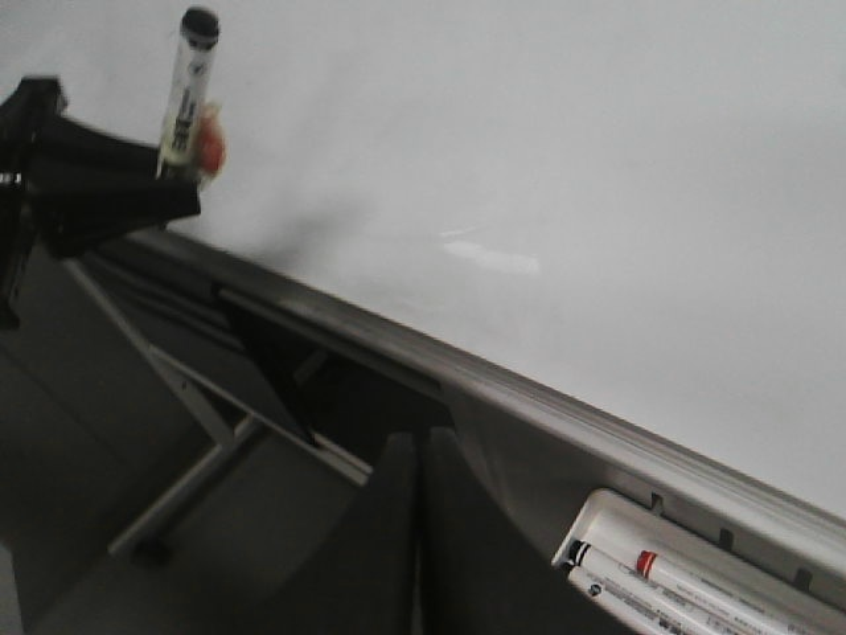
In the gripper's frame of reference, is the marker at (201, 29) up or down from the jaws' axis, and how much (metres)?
up by 0.081 metres
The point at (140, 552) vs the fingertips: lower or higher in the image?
lower
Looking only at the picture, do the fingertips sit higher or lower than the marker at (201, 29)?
lower
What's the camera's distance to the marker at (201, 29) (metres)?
0.249 metres
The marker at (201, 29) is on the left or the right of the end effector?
left
